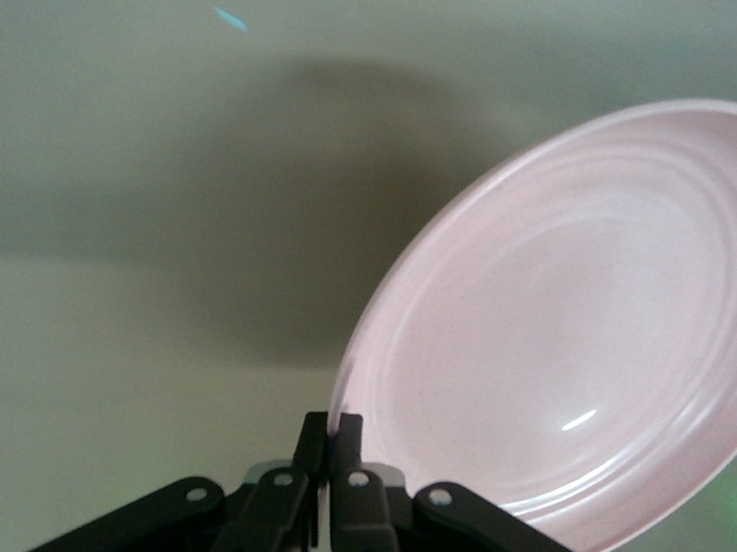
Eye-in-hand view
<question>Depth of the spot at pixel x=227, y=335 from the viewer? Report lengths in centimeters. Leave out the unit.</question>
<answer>33.2</answer>
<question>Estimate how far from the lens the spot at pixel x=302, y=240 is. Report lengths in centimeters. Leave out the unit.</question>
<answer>30.3</answer>
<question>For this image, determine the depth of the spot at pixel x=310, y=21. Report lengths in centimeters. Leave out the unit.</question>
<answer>24.3</answer>
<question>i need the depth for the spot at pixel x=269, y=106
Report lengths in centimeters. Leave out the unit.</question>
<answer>26.1</answer>
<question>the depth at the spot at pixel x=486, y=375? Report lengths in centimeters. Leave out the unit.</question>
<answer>18.8</answer>
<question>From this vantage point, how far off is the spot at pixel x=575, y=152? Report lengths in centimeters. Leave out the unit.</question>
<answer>15.1</answer>
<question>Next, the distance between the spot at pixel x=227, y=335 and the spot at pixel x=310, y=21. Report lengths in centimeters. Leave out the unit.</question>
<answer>20.1</answer>
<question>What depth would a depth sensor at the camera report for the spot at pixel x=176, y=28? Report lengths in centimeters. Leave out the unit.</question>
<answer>23.7</answer>
